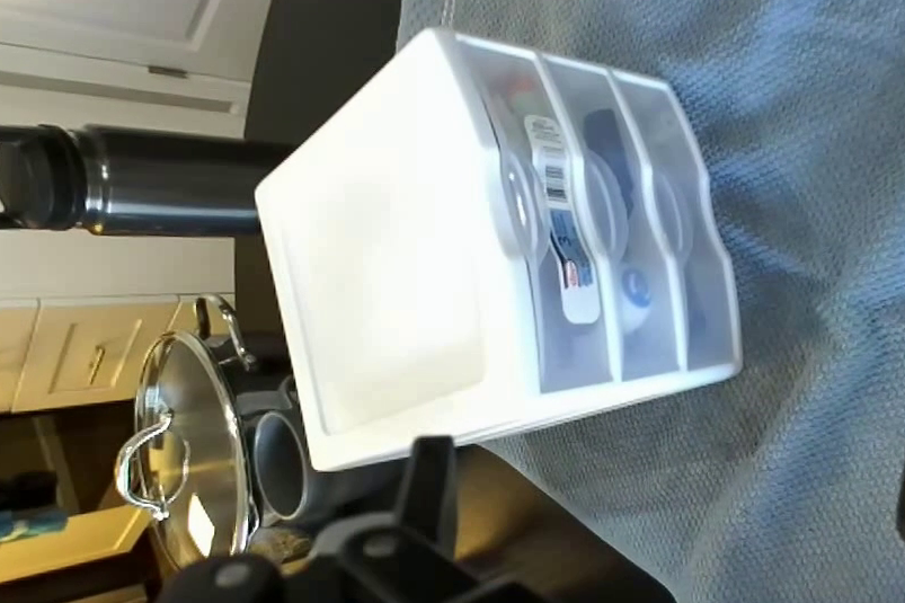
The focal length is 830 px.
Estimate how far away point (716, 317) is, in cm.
43.9
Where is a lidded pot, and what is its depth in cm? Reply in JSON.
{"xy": [193, 448], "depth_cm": 76.4}
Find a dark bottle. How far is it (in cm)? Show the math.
Location: (165, 180)
Opposite edges: (123, 235), (129, 128)
Span in pixels = √((129 − 123)² + (235 − 128)²) = 107 px
Real span ≈ 8.0 cm
Distance from the camera = focal length × real span / span in pixels = 830 × 8.0 / 107 = 62.1 cm
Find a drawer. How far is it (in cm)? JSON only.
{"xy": [543, 212], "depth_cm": 37.2}
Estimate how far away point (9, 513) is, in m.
2.169
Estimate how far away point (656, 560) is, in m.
0.490
